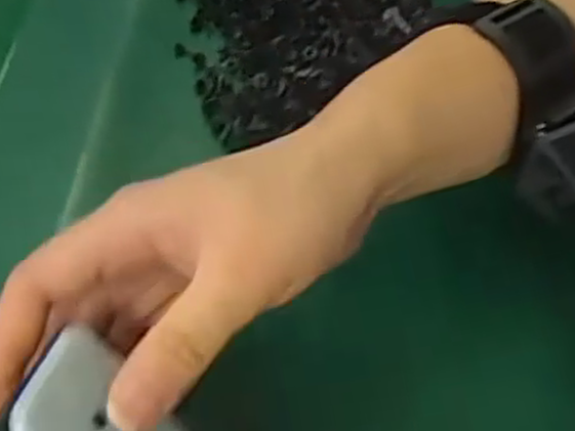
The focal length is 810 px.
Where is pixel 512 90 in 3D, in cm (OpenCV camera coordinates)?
(8.5, -4.7, 30.1)

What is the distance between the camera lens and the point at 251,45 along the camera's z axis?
403mm

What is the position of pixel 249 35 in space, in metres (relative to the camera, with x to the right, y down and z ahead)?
(-0.019, -0.093, 0.407)

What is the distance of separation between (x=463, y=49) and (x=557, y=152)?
51mm

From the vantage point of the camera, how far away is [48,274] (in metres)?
0.241

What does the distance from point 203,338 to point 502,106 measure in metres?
0.145

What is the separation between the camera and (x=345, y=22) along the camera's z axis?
408 millimetres

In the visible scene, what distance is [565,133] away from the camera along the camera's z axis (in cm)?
29.8

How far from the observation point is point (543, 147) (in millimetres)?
295

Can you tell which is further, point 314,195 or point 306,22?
point 306,22

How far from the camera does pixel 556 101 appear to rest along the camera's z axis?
0.316 metres

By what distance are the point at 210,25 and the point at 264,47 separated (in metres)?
0.036

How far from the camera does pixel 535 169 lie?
29.8 cm

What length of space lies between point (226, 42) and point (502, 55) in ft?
0.527

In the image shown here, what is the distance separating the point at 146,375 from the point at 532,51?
0.184 meters

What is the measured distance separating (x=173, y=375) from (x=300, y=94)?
7.46 inches

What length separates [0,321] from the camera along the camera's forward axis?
235 mm

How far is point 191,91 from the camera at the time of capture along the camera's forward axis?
398 millimetres

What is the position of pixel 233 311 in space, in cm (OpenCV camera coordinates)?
(-1.6, 2.9, 24.4)
